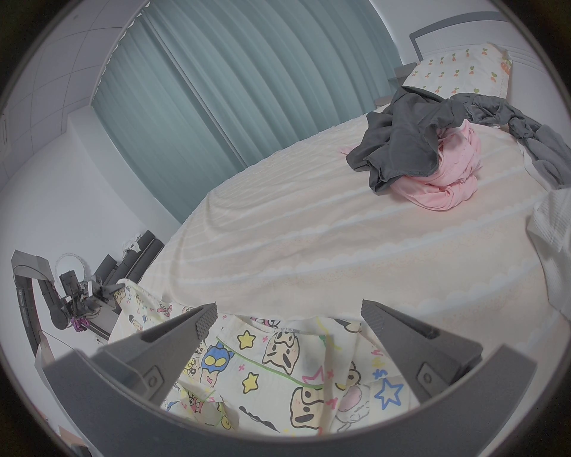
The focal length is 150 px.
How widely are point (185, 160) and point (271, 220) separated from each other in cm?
176.0

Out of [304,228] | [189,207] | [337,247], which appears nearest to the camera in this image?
[337,247]

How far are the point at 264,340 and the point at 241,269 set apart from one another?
0.524ft

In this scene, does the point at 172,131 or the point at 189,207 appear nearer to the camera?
the point at 172,131

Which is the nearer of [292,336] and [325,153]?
[292,336]

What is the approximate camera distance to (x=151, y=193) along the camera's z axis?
1863mm

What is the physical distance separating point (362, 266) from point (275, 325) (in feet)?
0.426

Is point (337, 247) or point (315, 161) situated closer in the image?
point (337, 247)

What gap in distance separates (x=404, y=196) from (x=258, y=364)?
296 mm

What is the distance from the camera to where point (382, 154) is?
20.5 cm

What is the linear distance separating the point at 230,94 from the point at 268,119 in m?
0.420

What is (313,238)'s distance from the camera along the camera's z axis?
254mm

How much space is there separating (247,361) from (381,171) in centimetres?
30.1

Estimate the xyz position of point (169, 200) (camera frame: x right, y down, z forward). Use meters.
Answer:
(-1.720, -0.414, 1.943)

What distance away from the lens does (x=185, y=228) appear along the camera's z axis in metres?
0.798

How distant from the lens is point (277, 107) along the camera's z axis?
1092mm

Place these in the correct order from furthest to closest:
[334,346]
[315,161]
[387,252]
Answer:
[315,161], [387,252], [334,346]

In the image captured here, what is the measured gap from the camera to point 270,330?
167mm

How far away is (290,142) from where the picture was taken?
50.72 inches

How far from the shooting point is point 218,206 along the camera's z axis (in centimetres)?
75.5

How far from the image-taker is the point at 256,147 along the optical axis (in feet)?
4.455

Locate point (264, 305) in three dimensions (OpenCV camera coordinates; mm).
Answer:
(-29, 108, 203)

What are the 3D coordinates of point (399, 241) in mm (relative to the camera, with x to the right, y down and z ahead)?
(145, 16, 167)
